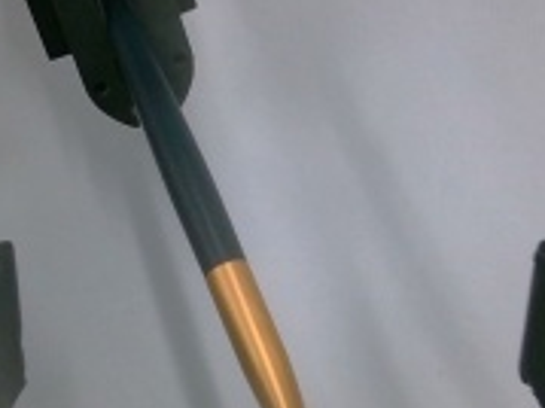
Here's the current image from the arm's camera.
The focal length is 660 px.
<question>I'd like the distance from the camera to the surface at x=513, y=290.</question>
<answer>17.9 centimetres</answer>
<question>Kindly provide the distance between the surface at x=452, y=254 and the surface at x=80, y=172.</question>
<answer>11.2 centimetres</answer>
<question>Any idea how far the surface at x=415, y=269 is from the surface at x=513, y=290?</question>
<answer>2.5 centimetres</answer>
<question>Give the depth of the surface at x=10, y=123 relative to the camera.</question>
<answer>20.9 centimetres</answer>
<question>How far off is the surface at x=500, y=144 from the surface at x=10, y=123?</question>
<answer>15.0 centimetres</answer>
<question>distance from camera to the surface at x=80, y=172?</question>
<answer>20.1 centimetres</answer>
